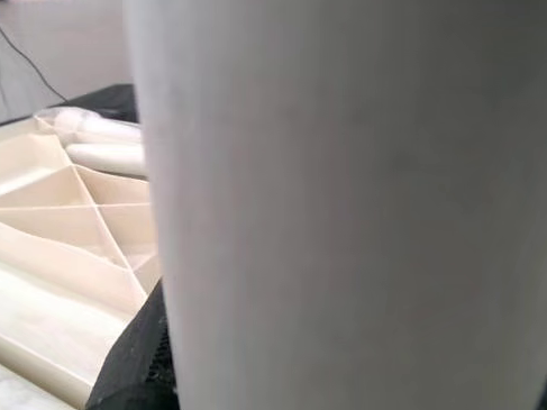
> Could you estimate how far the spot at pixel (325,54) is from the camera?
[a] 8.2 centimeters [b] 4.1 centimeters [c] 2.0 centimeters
b
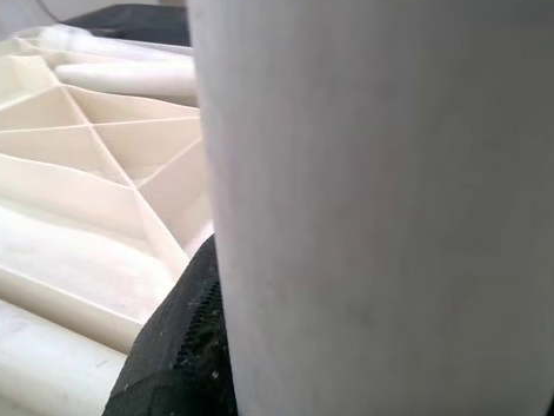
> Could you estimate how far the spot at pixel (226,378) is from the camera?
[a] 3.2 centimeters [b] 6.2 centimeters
b
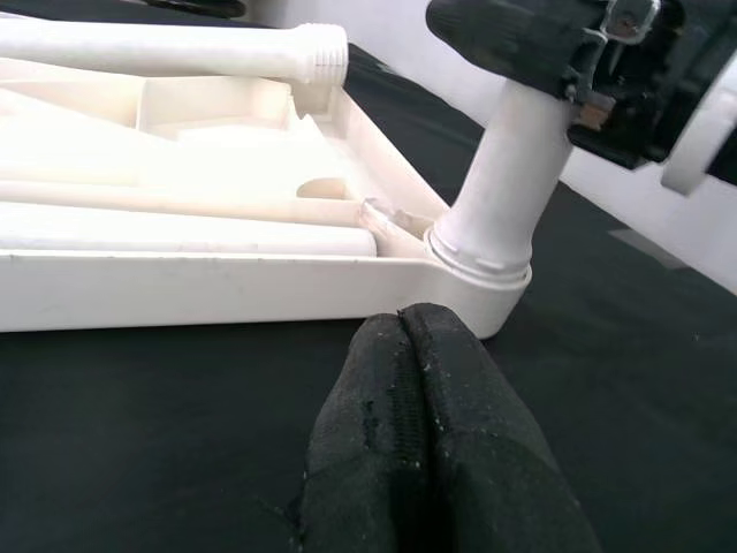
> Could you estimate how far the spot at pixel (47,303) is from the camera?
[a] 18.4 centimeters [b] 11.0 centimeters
a
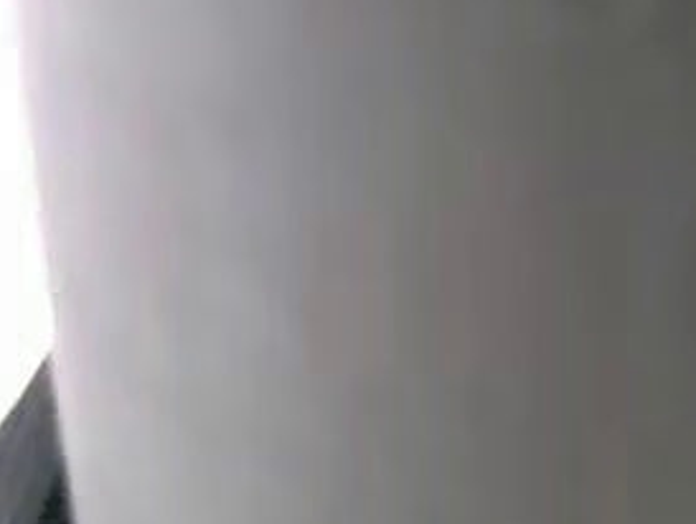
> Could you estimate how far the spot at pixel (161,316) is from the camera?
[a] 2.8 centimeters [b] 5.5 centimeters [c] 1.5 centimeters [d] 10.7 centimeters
b
